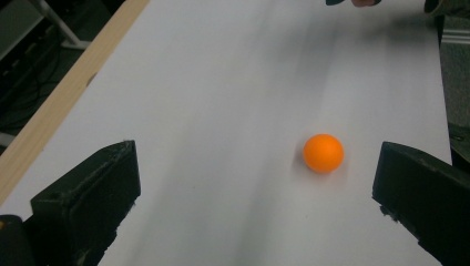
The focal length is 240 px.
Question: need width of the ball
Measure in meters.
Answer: roughly 0.040 metres

